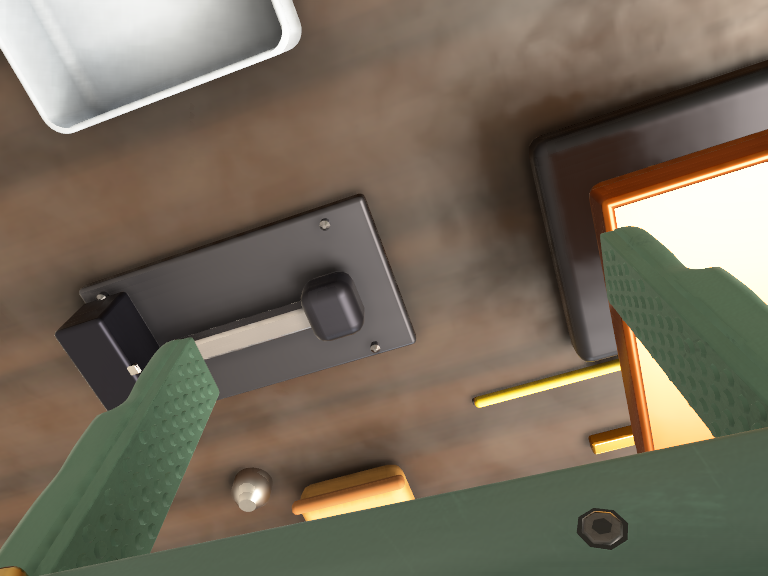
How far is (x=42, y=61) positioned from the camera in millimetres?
260

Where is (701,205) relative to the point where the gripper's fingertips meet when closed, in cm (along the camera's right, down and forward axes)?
(10.6, -3.6, 4.0)

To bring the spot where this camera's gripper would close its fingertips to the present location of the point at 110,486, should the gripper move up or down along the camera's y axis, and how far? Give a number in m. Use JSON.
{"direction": "down", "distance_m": 0.030}

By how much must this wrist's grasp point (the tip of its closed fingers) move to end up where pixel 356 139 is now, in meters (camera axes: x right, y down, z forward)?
(-0.018, -0.088, 0.148)

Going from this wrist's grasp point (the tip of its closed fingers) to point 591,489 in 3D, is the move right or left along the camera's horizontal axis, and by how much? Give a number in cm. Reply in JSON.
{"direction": "right", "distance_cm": 1.8}

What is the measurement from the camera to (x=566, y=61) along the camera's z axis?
0.928 feet

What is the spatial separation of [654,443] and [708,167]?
0.12 meters

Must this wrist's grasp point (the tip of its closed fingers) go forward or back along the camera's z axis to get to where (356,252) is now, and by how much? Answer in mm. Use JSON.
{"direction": "forward", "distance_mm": 166}

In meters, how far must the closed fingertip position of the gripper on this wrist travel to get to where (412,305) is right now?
0.19

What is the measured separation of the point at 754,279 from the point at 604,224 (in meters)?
0.07

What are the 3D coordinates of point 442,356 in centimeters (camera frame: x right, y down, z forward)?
(3.8, 4.4, 36.1)

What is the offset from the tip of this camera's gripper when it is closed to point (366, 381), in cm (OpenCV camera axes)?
(-1.5, 5.4, 21.8)

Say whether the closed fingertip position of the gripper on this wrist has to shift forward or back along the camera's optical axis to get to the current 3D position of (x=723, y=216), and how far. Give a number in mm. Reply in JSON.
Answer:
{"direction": "forward", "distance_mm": 42}

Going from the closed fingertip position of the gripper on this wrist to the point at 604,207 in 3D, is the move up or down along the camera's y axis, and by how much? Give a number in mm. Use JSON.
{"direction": "up", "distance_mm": 34}

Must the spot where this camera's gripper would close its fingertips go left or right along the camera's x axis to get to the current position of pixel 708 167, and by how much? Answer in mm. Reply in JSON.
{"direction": "right", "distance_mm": 98}

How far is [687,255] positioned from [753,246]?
0.075ft

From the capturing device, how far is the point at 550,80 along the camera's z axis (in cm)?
28.7

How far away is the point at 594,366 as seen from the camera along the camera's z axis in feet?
1.18

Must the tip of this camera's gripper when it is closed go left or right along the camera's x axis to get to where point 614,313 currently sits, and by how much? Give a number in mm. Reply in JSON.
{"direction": "right", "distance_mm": 82}

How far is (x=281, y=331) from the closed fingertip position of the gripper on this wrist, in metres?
0.17
